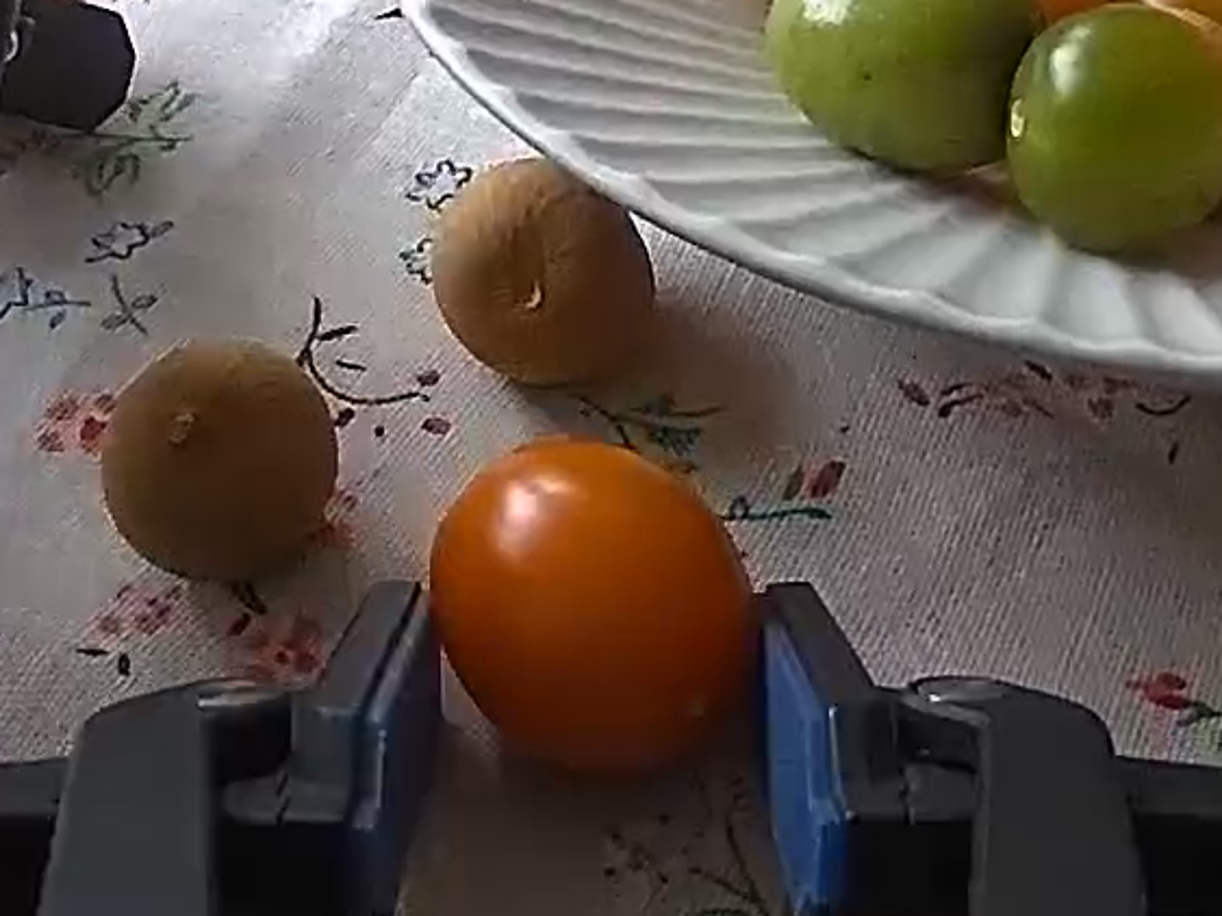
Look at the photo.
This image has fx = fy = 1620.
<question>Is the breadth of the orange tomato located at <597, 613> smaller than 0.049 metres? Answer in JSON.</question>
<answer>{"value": true}</answer>
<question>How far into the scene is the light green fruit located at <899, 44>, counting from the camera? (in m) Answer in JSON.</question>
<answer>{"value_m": 0.184}</answer>
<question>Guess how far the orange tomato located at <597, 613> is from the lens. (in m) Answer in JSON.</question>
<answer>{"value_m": 0.128}</answer>
